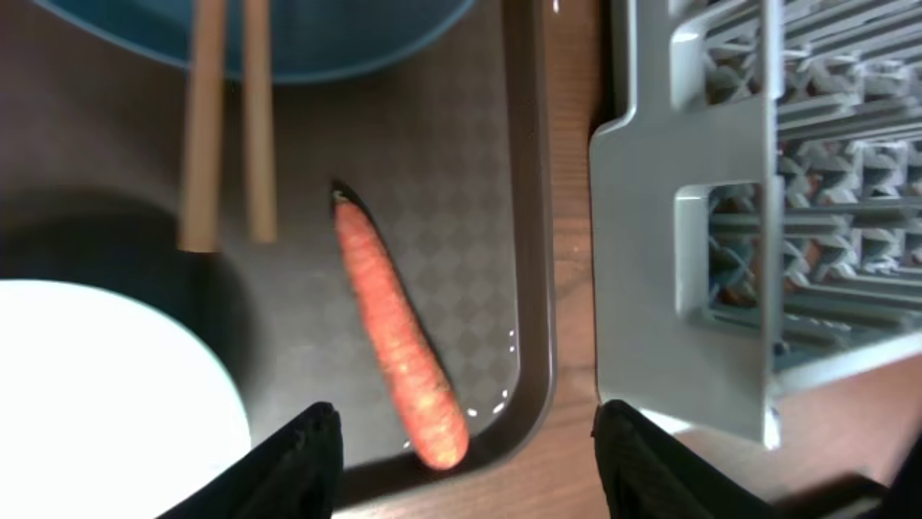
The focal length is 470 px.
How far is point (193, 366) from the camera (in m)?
0.154
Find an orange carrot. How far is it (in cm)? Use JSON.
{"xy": [421, 389], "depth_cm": 20.4}
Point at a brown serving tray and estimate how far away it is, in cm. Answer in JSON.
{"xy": [421, 131], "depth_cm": 22.3}
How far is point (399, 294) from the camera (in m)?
0.208
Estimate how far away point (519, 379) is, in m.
0.252
